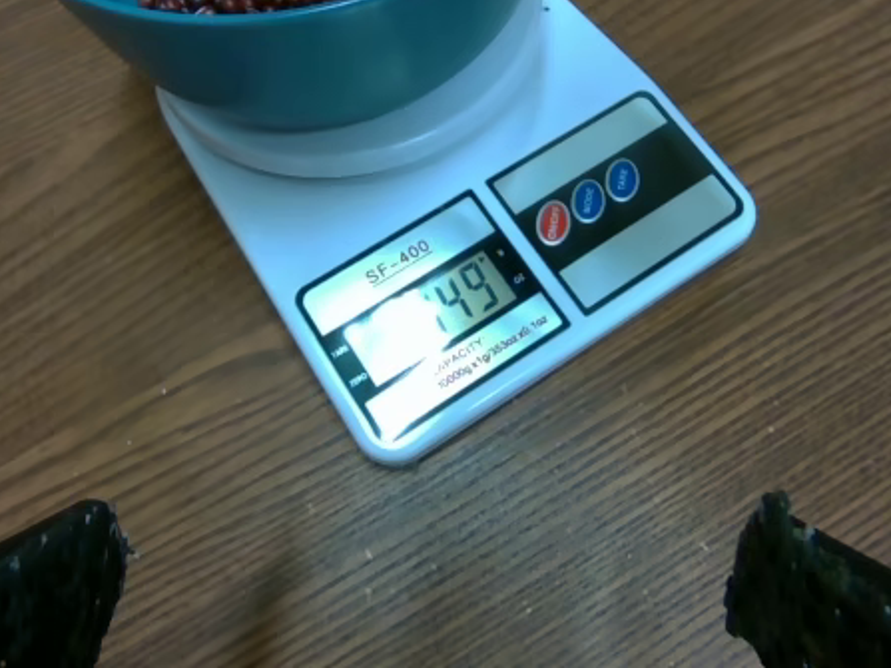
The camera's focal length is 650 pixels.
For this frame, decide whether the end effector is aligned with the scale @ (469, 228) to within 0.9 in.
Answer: yes
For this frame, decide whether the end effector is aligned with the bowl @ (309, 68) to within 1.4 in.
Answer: no
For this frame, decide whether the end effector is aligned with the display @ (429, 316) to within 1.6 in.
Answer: yes
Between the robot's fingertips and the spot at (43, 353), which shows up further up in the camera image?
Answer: the spot at (43, 353)
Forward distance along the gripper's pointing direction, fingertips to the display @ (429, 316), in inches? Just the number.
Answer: 4.3
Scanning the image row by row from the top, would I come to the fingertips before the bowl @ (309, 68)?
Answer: no
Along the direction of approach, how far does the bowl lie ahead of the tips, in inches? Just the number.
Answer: 3.9
